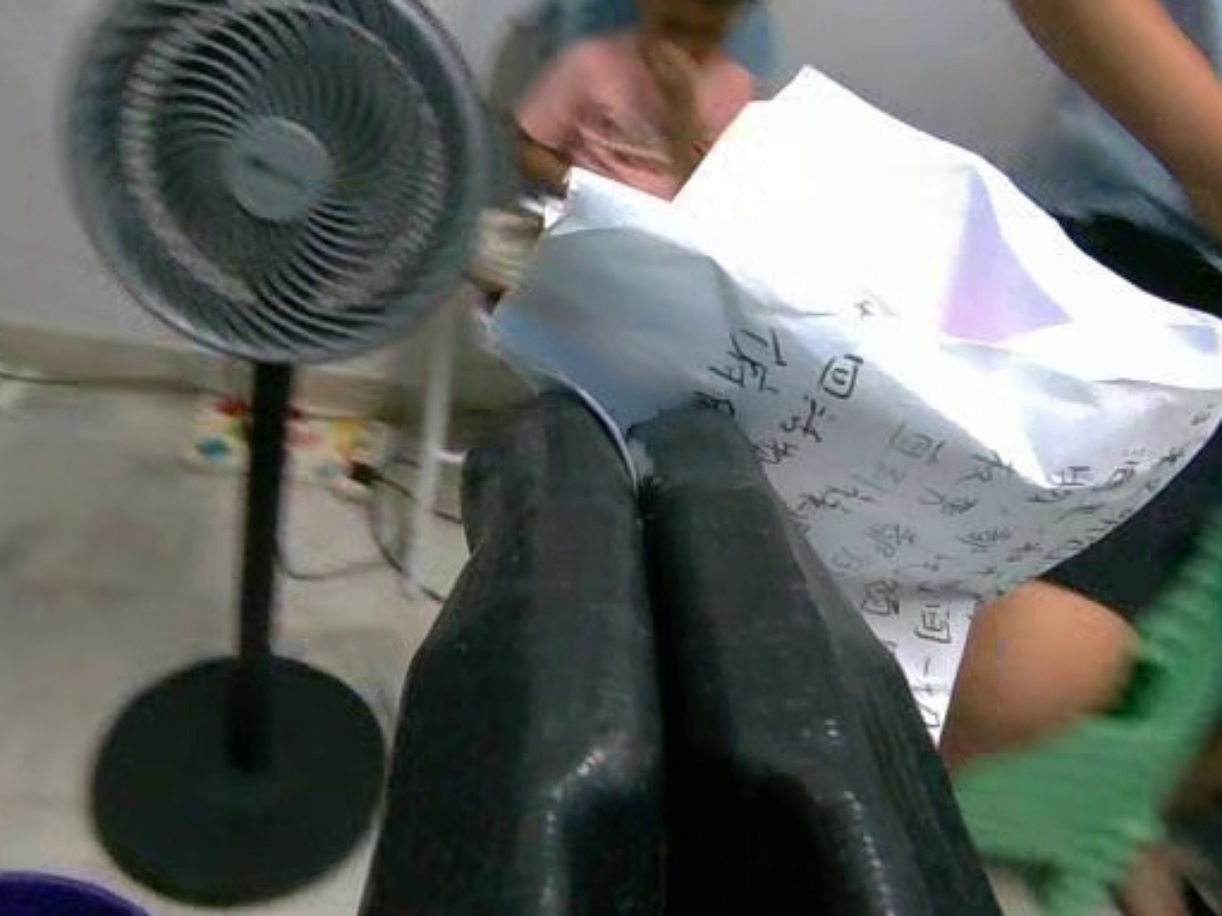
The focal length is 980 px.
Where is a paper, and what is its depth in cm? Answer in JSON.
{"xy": [960, 398], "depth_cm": 9.5}
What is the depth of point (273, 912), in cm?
87.0
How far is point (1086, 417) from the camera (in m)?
0.097
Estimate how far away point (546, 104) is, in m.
1.228
